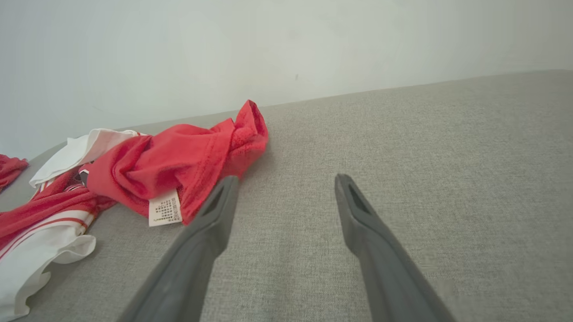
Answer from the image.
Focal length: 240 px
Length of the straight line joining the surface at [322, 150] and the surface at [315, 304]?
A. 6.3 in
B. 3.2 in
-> A
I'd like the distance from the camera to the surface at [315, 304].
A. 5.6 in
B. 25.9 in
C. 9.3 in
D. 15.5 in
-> A
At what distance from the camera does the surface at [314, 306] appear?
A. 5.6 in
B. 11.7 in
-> A
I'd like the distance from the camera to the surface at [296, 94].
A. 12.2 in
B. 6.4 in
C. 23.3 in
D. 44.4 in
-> C
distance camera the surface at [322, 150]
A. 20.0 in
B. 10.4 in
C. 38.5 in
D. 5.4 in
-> B
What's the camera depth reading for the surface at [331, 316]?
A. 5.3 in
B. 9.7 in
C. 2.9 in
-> A
